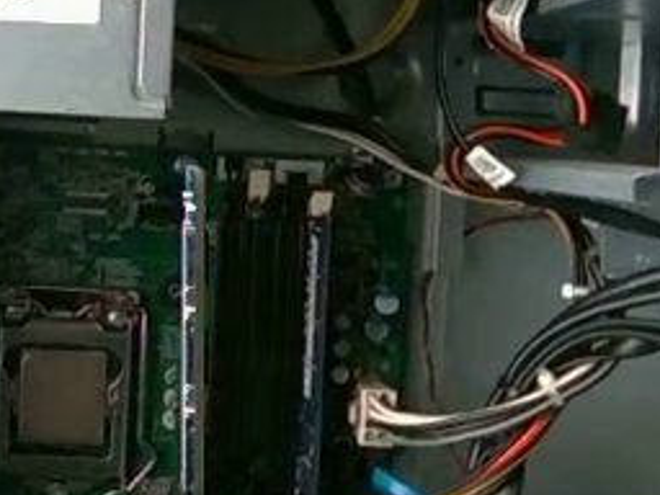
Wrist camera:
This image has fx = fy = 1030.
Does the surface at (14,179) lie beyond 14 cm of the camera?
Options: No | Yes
Yes
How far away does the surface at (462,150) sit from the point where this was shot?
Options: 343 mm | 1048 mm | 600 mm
343 mm
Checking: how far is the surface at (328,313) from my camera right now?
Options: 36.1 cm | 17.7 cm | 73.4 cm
36.1 cm
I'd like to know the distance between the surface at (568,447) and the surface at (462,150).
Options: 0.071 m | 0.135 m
0.135 m
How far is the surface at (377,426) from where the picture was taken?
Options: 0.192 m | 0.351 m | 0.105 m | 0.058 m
0.351 m
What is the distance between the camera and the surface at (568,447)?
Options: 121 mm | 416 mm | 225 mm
416 mm
